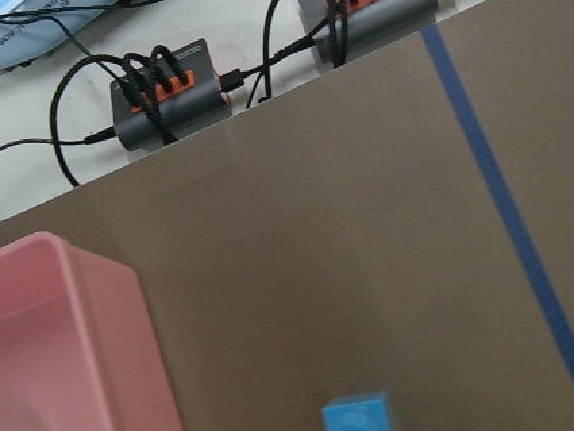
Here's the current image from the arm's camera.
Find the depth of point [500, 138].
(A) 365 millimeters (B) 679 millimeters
(A) 365 millimeters

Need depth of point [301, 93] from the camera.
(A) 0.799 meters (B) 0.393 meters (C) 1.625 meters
(B) 0.393 meters

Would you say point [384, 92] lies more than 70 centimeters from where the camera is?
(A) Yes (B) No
(B) No

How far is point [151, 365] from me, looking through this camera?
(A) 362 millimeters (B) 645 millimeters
(A) 362 millimeters

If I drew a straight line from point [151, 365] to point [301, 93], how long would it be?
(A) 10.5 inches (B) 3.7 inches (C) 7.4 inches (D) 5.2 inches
(C) 7.4 inches

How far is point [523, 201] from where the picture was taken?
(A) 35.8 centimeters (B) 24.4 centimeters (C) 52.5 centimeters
(A) 35.8 centimeters

